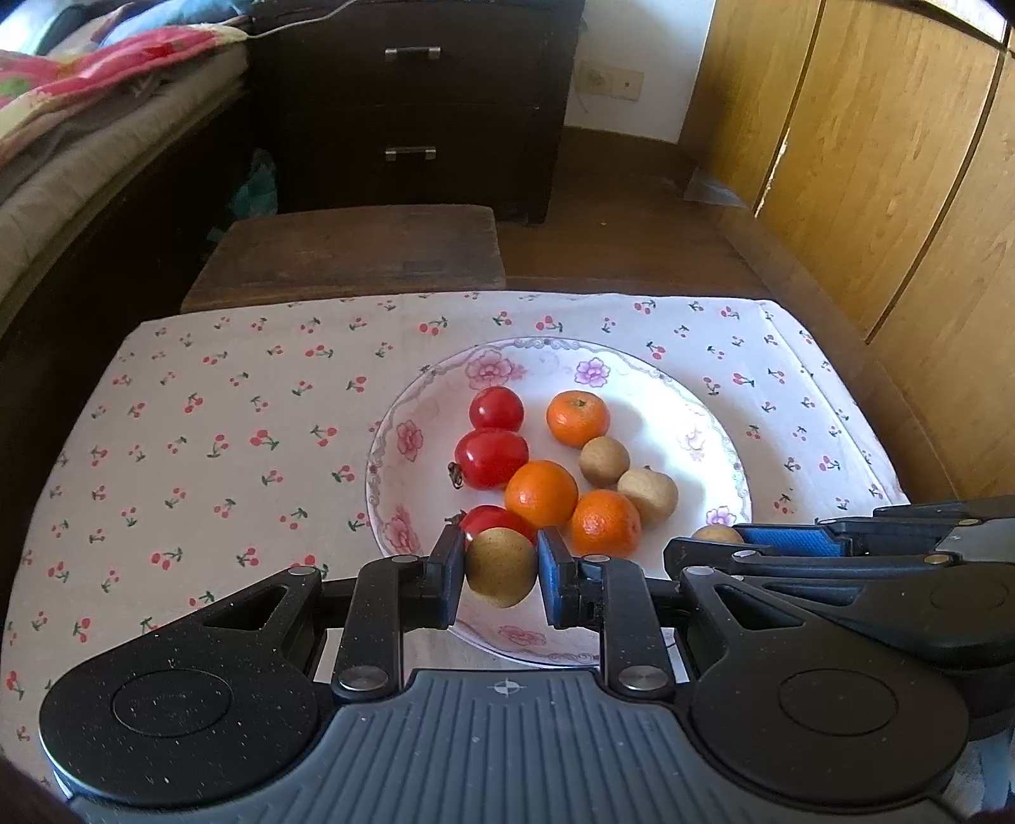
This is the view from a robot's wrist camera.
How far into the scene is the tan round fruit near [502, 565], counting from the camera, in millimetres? Looks like 138 millimetres.
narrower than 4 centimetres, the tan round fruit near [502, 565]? yes
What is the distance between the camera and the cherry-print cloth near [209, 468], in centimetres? The camera is 23 centimetres from the cherry-print cloth near [209, 468].
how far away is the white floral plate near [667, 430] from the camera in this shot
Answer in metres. Depth: 0.26 metres.
